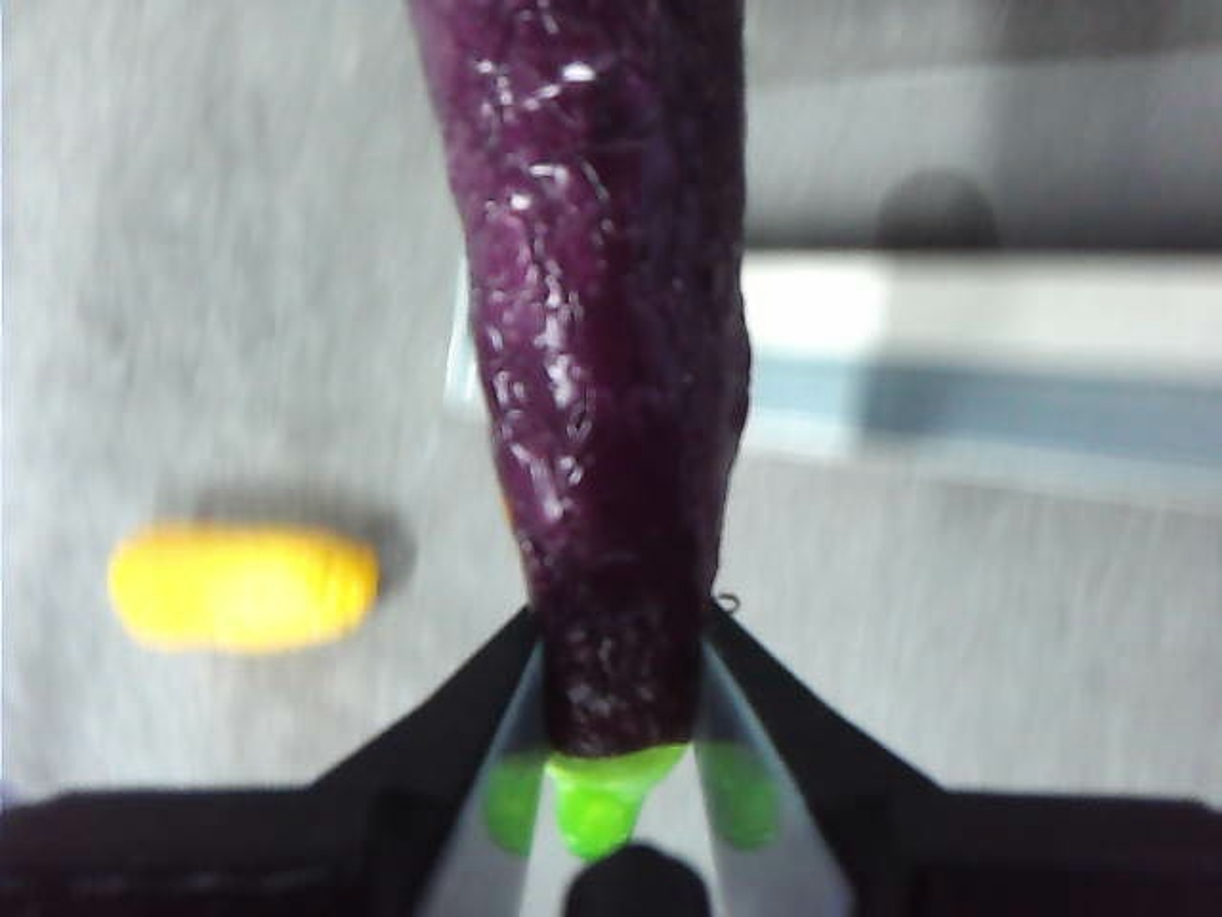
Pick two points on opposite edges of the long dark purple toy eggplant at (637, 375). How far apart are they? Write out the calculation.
True span ≈ 3.2 cm
Opposite edges: (482, 379), (748, 373)
Span in the image = √((748 - 482)² + (379 - 373)²) = 266 px
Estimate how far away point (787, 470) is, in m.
0.251
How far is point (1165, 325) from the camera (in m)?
0.174
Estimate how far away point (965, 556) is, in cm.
22.8
